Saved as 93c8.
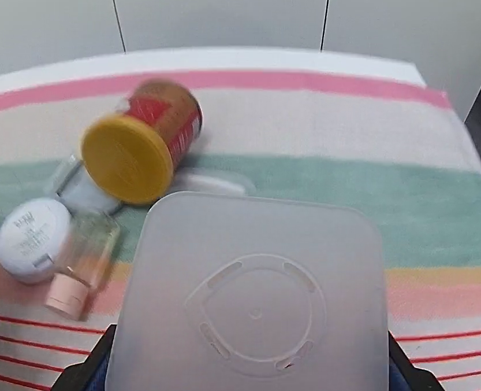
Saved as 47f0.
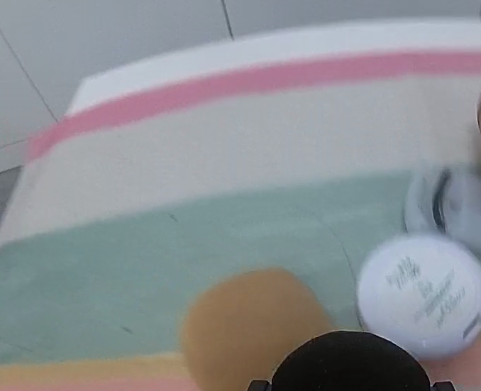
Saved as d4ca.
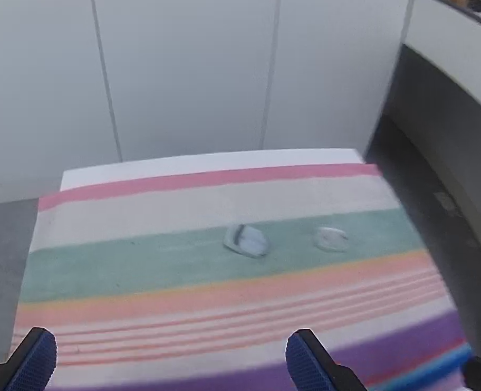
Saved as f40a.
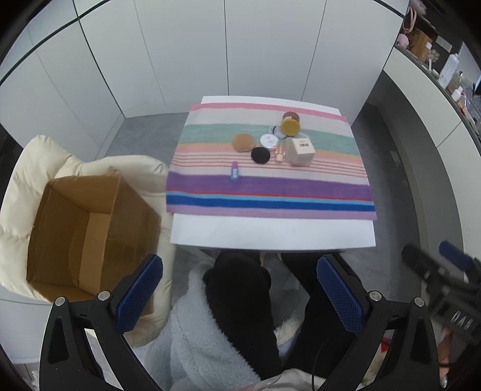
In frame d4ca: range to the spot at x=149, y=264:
37.7 cm
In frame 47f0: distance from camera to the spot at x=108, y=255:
23.2 cm
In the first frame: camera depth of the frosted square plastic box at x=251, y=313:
10.4 cm
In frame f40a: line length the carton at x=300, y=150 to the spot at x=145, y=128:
118.4 cm
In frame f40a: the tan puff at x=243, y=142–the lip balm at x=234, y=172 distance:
10.5 cm
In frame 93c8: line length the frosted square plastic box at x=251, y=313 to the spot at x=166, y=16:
77.2 cm
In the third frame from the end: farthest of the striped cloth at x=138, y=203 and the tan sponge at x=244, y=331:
The striped cloth
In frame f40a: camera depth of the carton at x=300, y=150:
41.9 cm
